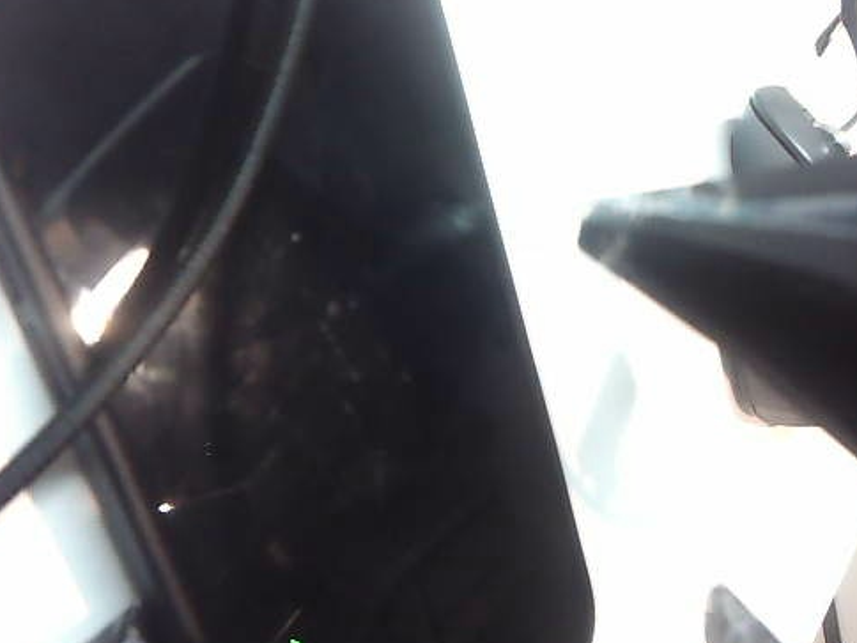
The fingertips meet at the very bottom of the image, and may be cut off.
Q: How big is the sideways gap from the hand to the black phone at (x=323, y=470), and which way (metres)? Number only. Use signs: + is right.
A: -0.018
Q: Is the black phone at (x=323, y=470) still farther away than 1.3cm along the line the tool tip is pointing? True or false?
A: True.
